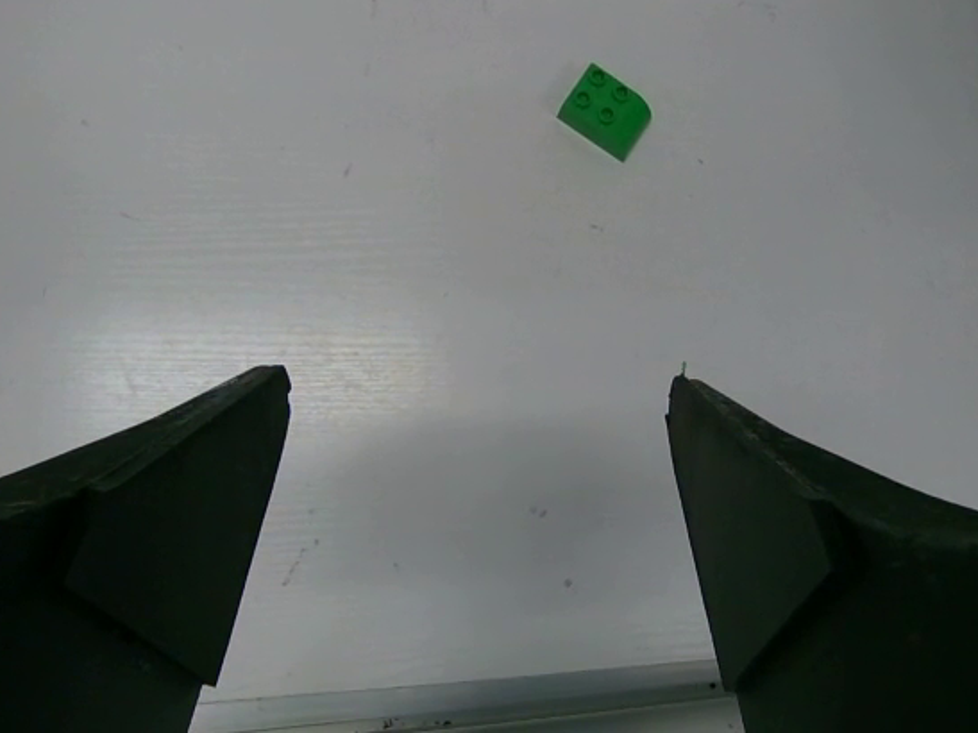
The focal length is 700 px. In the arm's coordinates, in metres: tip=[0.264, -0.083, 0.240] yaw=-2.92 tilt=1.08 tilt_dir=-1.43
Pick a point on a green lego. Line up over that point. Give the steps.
Green lego: at (599, 108)
Where the gripper would land: (426, 423)
Offset right in the image ≈ 0.090 m
Offset up in the image ≈ 0.173 m
Image right, in the arm's axes = (cos(yaw), sin(yaw)) = (cos(-2.92), sin(-2.92)) = (-0.976, -0.220)
Image up, in the arm's axes = (-sin(yaw), cos(yaw)) = (0.220, -0.976)
Move = offset right × image right + offset up × image up = 0.090 × (-0.976, -0.220) + 0.173 × (0.220, -0.976) = (-0.050, -0.189) m
New position = tip + move = (0.264, -0.083) + (-0.050, -0.189) = (0.214, -0.272) m
Distance to move = √((-0.050)² + (-0.189)²) = 0.196 m
Already lined up (within 0.02 m)? 0.196 ≥ 0.02, so no
